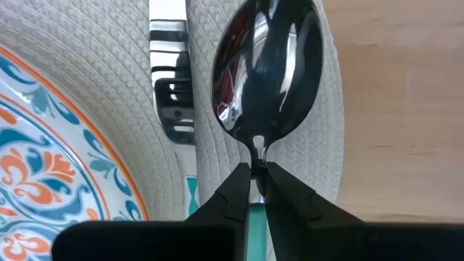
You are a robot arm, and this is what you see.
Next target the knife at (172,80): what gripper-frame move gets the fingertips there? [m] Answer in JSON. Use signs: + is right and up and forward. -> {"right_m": -0.036, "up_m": 0.042, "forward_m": 0.004}
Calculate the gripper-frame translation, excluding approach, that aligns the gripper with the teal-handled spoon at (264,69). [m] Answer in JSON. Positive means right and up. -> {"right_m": 0.001, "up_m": 0.048}
